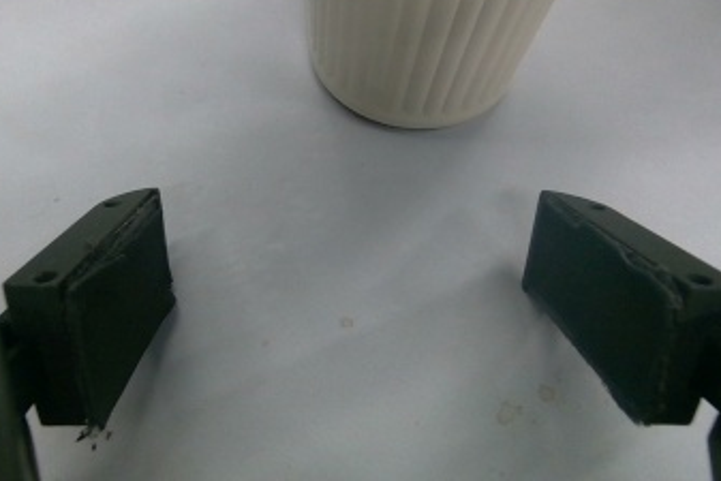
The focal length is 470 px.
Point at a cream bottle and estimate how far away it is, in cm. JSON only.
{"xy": [426, 41], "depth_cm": 9.7}
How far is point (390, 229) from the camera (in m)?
0.111
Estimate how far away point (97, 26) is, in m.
0.136
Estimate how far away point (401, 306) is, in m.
0.103
